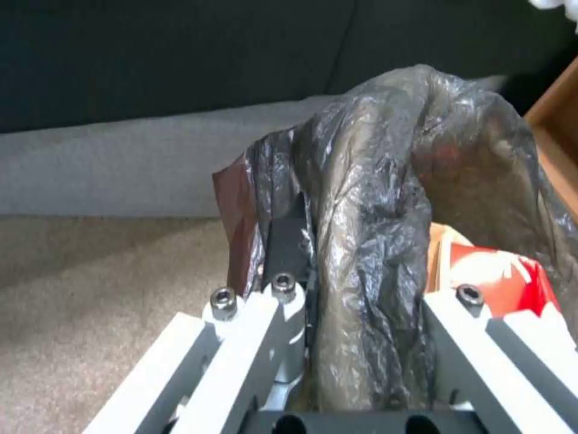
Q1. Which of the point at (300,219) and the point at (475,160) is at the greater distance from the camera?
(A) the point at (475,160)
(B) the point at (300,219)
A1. (A) the point at (475,160)

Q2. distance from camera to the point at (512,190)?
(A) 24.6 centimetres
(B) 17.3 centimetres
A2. (B) 17.3 centimetres

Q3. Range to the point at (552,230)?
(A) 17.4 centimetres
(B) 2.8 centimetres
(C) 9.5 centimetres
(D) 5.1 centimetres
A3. (A) 17.4 centimetres

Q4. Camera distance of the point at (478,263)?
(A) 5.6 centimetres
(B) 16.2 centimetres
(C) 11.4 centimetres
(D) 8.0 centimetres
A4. (B) 16.2 centimetres

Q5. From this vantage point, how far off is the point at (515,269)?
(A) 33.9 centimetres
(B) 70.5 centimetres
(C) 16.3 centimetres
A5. (C) 16.3 centimetres

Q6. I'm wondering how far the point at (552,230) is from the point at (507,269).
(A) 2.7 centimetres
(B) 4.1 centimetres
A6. (B) 4.1 centimetres

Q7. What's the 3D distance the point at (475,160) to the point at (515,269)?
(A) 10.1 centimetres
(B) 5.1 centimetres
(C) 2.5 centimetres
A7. (B) 5.1 centimetres

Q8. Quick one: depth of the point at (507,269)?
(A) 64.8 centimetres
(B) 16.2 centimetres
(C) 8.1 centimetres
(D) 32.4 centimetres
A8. (B) 16.2 centimetres

